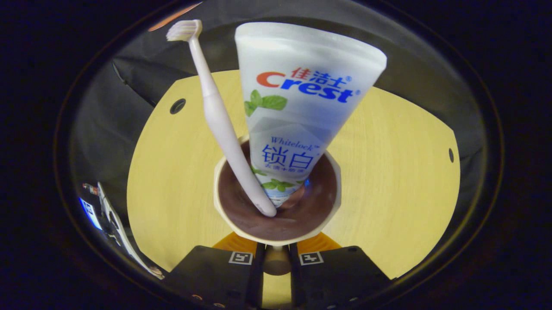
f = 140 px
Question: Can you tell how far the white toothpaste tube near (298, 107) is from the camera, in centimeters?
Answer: 4.6 cm

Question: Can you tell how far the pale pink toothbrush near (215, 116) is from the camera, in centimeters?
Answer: 5.9 cm

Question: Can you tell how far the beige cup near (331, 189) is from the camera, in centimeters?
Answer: 7.7 cm

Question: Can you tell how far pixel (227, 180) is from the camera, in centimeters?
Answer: 8.8 cm

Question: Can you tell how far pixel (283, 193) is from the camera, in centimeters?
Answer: 9.6 cm

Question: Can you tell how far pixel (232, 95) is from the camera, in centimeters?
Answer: 24.5 cm

